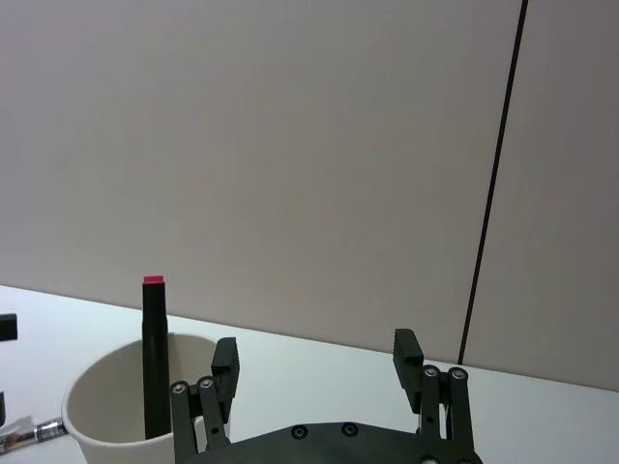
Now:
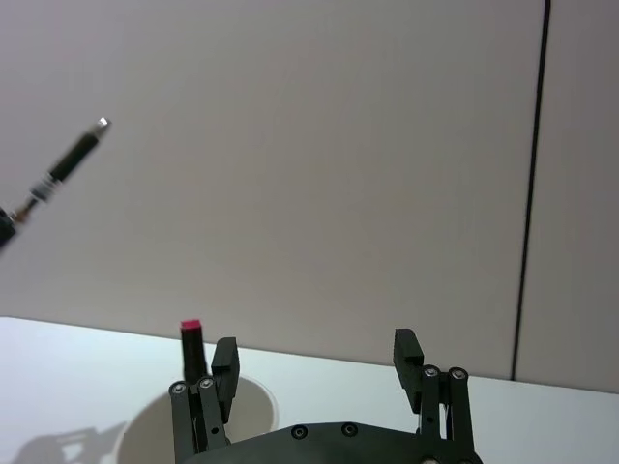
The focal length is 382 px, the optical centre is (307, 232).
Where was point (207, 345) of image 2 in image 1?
[168, 316]
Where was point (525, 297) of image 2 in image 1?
[480, 284]
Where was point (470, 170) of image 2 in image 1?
[441, 159]
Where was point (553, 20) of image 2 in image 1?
[529, 22]
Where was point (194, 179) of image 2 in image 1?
[169, 145]
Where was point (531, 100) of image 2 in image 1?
[502, 96]
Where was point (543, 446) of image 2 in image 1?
[483, 422]
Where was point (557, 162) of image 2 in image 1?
[520, 158]
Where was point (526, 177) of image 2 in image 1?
[491, 170]
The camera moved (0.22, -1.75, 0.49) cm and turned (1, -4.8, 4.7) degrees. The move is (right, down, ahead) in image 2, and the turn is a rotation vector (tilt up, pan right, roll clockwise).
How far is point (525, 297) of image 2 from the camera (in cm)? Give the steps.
Same point in image 1: (480, 284)
Lens distortion: small
Without the rotation = (480, 284) rotated by (-1, 4.8, -4.7) degrees = (525, 277)
Disparity in y = 277 − 297 = -20 px
Pixels from centre = 277 − 232 = 45 px
Depth = (focal length × move down − pixels from centre × move ahead) ÷ disparity = (382 × (-1.75) − 45 × 0.49) ÷ (-20) = (-668.5 − 22.05) ÷ (-20) = -690.55 ÷ (-20) = 34.5 cm
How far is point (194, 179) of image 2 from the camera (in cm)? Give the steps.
Same point in image 1: (169, 145)
Lens distortion: small
Without the rotation = (169, 145) rotated by (-1, 4.8, -4.7) degrees = (198, 164)
Disparity in y = 164 − 179 = -15 px
Pixels from centre = 164 − 232 = -68 px
Depth = (focal length × move down − pixels from centre × move ahead) ÷ disparity = (382 × (-1.75) − (-68) × 0.49) ÷ (-15) = (-668.5 − (-33.32)) ÷ (-15) = -635.18 ÷ (-15) = 42.3 cm
